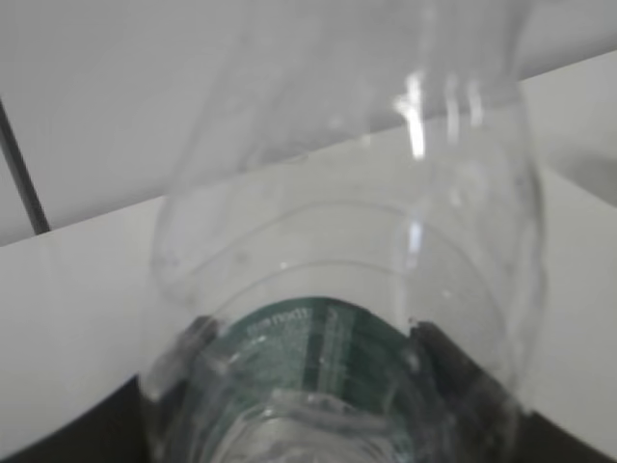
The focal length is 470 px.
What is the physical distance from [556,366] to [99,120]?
305 millimetres

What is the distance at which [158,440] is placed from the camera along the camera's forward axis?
73mm

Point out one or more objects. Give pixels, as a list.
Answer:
- bottle (347, 280)

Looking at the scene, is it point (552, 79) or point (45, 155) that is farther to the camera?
point (552, 79)

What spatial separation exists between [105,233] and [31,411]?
133 millimetres

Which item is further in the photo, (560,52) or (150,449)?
(560,52)

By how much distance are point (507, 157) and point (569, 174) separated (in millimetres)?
49

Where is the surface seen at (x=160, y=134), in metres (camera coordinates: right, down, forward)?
(-0.106, -0.058, 0.341)

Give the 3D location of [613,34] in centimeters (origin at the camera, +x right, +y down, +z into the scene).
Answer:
(39.0, -23.2, 61.1)

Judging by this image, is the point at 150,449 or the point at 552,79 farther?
the point at 552,79

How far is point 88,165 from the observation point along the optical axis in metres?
0.324

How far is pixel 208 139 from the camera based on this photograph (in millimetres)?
375

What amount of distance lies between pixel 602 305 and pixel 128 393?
28.0 centimetres

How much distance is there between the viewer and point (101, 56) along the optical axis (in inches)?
11.58

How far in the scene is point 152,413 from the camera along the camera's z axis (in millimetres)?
76

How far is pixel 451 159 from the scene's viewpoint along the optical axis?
1.356 ft

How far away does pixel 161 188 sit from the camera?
36.5cm

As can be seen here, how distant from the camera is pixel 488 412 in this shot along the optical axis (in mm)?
81
